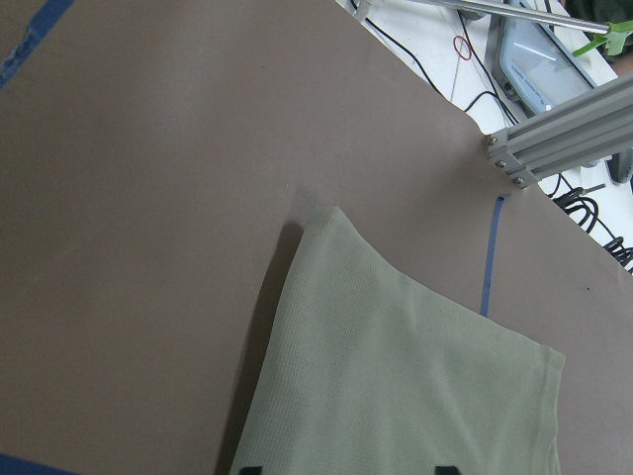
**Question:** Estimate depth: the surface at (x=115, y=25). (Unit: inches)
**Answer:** About 10.9 inches from the camera.

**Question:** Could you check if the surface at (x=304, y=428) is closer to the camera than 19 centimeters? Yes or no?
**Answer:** no

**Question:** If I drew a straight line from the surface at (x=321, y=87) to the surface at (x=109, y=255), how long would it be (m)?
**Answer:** Best guess: 0.214 meters.

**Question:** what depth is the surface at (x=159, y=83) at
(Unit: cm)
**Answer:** 28.6 centimeters, roughly.

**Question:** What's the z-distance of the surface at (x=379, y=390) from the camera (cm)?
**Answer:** Close to 32.8 centimeters.

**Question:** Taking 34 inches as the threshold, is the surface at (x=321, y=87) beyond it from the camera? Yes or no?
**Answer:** no

